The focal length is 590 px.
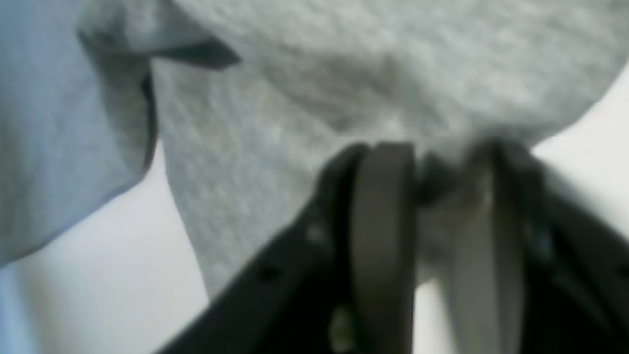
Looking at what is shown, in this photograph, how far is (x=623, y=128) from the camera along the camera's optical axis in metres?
0.09

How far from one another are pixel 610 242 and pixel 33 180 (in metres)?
0.37

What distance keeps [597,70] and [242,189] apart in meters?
0.12

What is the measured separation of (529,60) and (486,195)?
0.03m

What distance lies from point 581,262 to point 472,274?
4.3 centimetres

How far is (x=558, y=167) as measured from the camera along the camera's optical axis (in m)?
0.10

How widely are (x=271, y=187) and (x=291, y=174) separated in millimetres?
13

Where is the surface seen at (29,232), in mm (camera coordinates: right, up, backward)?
(-173, -37, -419)

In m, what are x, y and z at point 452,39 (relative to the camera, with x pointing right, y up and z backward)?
(0.028, 0.028, -0.116)

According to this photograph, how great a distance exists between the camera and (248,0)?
0.508 feet

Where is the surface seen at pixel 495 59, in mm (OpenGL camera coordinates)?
(34, 22, -109)

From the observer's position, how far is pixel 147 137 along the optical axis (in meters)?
0.25

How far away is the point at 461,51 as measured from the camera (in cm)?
11.4

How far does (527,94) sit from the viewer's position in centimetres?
10.4

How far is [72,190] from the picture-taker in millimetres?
337

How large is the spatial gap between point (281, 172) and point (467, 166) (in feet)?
0.20

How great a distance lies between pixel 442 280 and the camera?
0.13 meters

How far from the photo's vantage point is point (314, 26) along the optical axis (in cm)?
14.0
